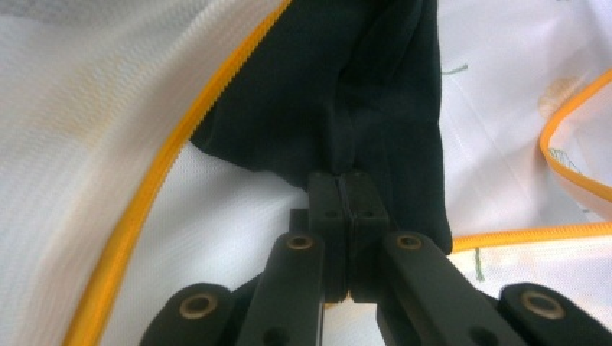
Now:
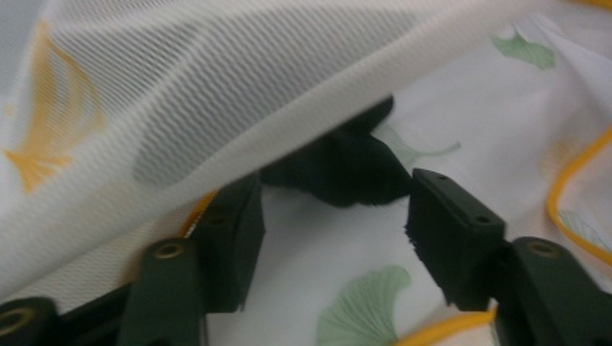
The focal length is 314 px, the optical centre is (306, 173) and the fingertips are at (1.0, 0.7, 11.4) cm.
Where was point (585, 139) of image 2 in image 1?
[585, 77]
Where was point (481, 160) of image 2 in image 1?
[484, 86]
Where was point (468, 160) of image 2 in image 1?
[472, 84]
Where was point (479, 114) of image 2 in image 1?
[489, 37]
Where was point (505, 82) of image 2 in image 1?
[518, 8]
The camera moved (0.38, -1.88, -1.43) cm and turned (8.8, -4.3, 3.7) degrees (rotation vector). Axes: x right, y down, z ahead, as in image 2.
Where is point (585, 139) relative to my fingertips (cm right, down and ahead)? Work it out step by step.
In image 1: (585, 77)
Lens distortion: small
Without the rotation = (585, 77) rotated by (-8.8, 4.3, -3.7) degrees = (612, 104)
Parallax in y = 104 - 139 = -35 px
Pixels from centre = 104 - 173 = -69 px
Depth = (focal length × move down - pixels from centre × move ahead) / parallax = (314 × (-1.88) - (-69) × (-1.43)) / (-35) = (-590.32 - 98.67) / (-35) = -688.99 / (-35) = 19.7 cm
Right of the camera ≈ 17.7 cm
Down from the camera ≈ -2.2 cm
From the fingertips = (right, down, depth) - fingertips = (17.7, -2.2, 19.7) - (1.0, 0.7, 11.4) = (16.7, -2.9, 8.3) cm
Between the fingers? no
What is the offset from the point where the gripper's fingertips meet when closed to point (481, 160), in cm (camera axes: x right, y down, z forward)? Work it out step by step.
In image 1: (484, 86)
Lens distortion: small
Without the rotation = (484, 86) rotated by (-8.8, 4.3, -3.7) degrees = (505, 121)
Parallax in y = 121 - 160 = -39 px
Pixels from centre = 121 - 173 = -52 px
Depth = (focal length × move down - pixels from centre × move ahead) / parallax = (314 × (-1.88) - (-52) × (-1.43)) / (-39) = (-590.32 - 74.36) / (-39) = -664.68 / (-39) = 17.0 cm
Right of the camera = (x - centre x) × depth / focal length = (481 - 306) × 17.0 / 314 = 9.5 cm
Down from the camera = (y - centre y) × depth / focal length = (160 - 173) × 17.0 / 314 = -0.7 cm
From the fingertips = (right, down, depth) - fingertips = (9.5, -0.7, 17.0) - (1.0, 0.7, 11.4) = (8.5, -1.4, 5.6) cm
Between the fingers? no
